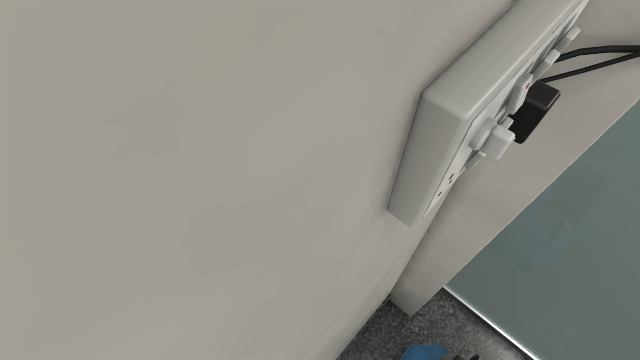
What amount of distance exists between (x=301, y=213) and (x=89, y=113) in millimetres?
131

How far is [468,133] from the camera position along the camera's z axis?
237mm

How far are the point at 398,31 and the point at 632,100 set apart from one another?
18.19 inches

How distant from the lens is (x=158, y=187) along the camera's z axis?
0.324 feet

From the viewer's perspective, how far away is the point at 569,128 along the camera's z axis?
20.62 inches

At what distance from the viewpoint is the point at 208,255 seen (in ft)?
0.47

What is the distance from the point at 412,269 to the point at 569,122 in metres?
0.88

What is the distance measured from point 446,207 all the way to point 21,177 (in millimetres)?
898

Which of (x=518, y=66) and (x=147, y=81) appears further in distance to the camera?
(x=518, y=66)

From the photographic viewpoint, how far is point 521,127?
373 mm

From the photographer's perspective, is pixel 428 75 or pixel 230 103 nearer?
pixel 230 103

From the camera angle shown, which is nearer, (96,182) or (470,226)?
(96,182)

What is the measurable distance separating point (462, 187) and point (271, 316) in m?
0.63

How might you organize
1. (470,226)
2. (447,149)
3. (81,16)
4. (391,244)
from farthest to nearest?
1. (470,226)
2. (391,244)
3. (447,149)
4. (81,16)

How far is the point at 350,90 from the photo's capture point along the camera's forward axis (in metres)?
0.15

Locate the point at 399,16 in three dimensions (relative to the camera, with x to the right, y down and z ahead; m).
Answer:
(0.033, -0.067, 0.145)

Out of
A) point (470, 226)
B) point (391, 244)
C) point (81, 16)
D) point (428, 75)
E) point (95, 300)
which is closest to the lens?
point (81, 16)

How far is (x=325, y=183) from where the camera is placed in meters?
0.19

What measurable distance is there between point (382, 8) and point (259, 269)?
0.466 ft

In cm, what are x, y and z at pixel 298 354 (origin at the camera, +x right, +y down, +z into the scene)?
(-3.2, 25.9, 52.3)

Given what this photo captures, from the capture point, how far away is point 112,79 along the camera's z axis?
71mm

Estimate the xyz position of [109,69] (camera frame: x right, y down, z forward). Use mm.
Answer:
(-41, -22, 69)

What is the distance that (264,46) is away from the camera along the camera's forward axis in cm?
9.7
